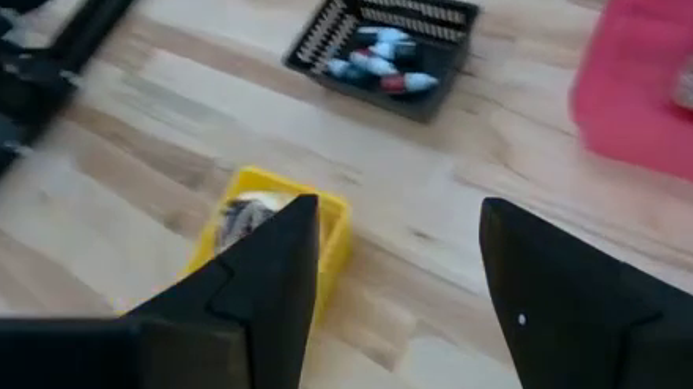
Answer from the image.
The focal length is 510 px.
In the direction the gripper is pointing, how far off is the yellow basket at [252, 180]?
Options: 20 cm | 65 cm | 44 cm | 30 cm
30 cm
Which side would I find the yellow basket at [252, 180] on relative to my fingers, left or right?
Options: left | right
left
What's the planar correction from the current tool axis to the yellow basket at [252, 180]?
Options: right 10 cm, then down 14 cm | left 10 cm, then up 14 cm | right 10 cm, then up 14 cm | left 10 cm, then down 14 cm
left 10 cm, then down 14 cm
